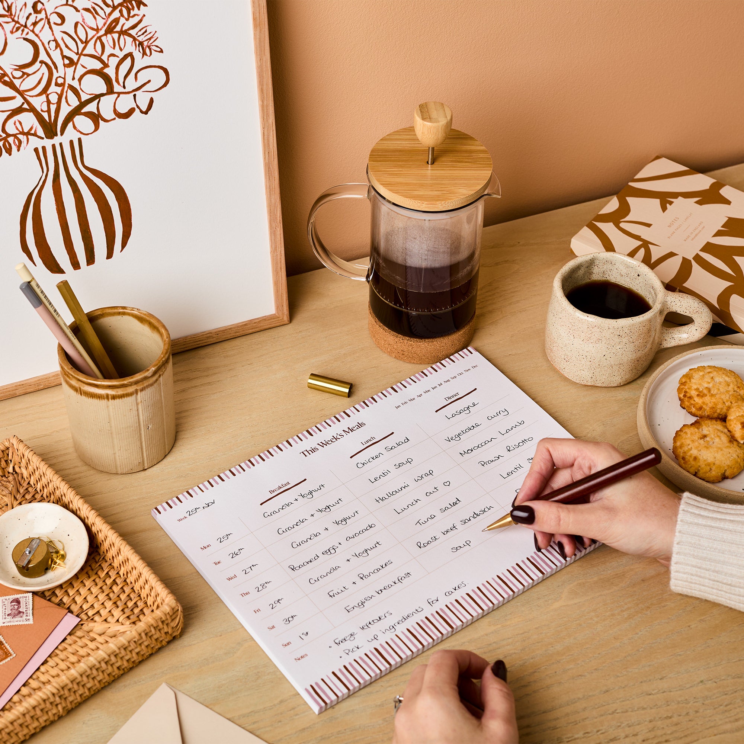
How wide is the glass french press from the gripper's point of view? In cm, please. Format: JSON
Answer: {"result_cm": 12.5}
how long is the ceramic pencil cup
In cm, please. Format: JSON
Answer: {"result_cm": 11.2}
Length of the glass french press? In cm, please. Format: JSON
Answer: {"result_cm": 18.9}
